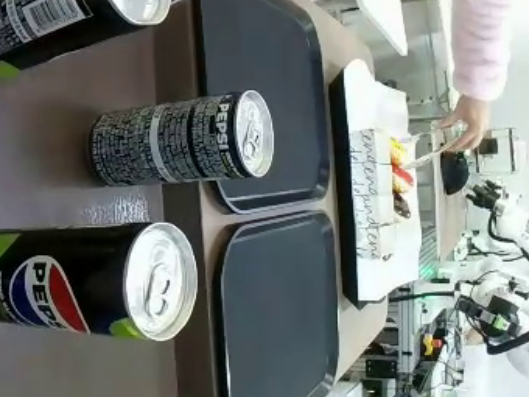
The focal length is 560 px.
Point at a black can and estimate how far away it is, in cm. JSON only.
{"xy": [206, 137], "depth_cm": 31.0}
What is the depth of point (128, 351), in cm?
40.7
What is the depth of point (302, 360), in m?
0.725
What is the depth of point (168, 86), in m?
0.432
